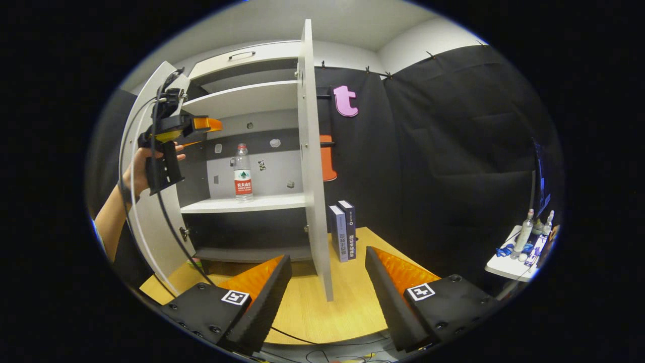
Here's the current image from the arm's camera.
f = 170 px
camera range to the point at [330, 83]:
98.4 centimeters.
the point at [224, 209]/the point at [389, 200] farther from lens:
The point at [389, 200].
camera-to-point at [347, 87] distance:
100.8 centimeters.
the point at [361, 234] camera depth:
102.7 centimeters.
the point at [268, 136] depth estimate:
74.6 centimeters.
